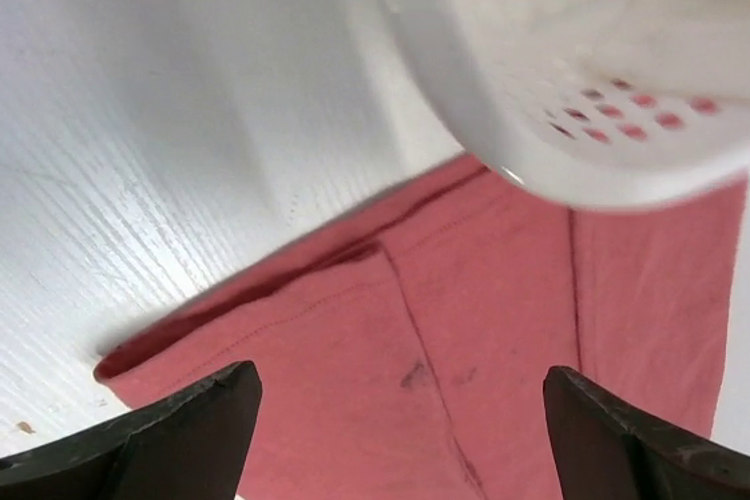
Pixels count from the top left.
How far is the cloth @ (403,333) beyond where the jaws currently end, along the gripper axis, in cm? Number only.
6.8
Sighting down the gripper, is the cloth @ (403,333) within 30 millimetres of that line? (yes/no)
No
